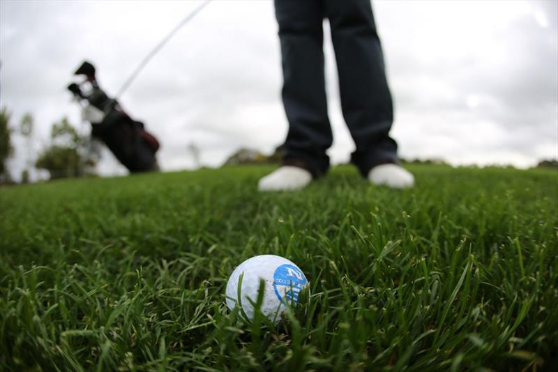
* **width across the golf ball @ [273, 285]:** 0.04 metres
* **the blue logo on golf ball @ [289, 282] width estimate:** 0.02 metres
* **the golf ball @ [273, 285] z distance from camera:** 0.22 metres
